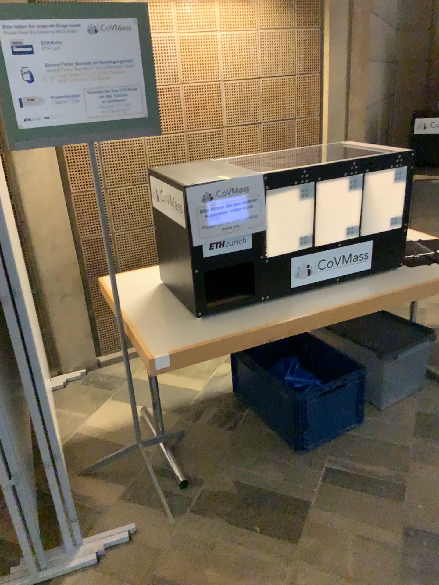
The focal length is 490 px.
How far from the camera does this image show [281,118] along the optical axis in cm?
305

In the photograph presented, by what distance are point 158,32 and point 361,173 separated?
138 centimetres

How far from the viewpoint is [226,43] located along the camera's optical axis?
2.74m

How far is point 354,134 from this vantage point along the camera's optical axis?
478 centimetres

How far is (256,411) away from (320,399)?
37 cm

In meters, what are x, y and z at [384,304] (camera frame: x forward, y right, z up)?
(2.05, 0.70, -0.08)

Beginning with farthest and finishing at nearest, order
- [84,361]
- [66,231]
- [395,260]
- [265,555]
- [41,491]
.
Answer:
[84,361], [66,231], [395,260], [41,491], [265,555]

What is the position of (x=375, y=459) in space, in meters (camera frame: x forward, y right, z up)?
(2.14, 0.69, -0.76)

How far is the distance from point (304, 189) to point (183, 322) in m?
0.69

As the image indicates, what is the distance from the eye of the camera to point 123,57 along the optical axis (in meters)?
1.58

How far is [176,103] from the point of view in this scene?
274 cm

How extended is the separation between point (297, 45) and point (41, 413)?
254cm

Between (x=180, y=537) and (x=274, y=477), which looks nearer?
(x=180, y=537)

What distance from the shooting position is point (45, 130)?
1.54 metres

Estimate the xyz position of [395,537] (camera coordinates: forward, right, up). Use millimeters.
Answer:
(1769, 643, -911)

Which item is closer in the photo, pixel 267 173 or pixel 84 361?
pixel 267 173

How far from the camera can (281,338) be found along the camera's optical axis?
191cm

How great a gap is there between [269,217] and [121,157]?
1214mm

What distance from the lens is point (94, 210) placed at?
2.70 m

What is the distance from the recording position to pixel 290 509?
191 centimetres

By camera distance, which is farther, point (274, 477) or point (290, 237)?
point (274, 477)

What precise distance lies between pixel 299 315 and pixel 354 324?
2.51 feet

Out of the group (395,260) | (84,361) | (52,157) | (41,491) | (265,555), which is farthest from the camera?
(84,361)
